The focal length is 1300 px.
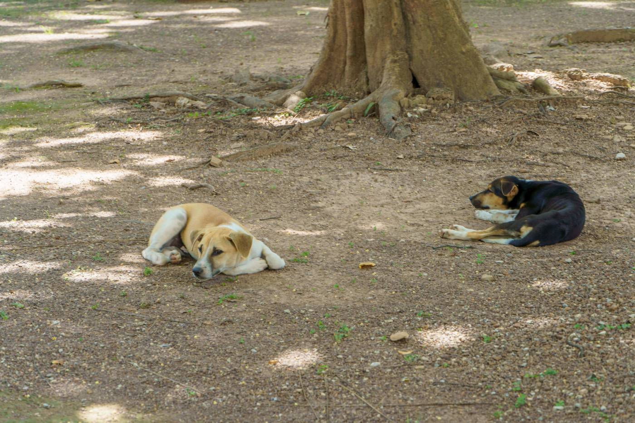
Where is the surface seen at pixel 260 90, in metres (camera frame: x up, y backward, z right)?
(2.07, -22.34, -0.98)

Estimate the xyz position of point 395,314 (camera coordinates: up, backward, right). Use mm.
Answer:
(-740, -9336, 557)

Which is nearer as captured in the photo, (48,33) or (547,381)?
(547,381)

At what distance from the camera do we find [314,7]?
38844 mm

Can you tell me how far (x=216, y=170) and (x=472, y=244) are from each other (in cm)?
502

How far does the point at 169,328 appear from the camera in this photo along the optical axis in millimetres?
9008

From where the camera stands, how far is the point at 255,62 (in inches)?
1067

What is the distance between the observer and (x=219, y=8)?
127 ft

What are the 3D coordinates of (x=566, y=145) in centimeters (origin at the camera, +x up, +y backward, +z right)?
(85, -1691, 323)

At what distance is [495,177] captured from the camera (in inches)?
606

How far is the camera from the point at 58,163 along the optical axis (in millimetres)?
16609

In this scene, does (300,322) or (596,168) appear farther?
(596,168)

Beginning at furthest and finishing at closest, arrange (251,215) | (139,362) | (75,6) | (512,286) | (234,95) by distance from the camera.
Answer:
(75,6) > (234,95) > (251,215) > (512,286) > (139,362)

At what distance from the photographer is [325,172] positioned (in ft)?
52.5

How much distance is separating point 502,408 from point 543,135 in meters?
10.6

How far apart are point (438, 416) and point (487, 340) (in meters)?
1.51

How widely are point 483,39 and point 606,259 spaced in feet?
61.5

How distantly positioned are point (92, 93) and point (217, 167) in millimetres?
7723

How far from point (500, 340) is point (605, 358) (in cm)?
82

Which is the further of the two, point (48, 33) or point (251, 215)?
point (48, 33)

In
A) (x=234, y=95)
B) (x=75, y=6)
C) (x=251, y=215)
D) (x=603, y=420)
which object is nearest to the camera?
(x=603, y=420)

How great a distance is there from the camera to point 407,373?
7.95 metres

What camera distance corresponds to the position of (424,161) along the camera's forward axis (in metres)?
16.5
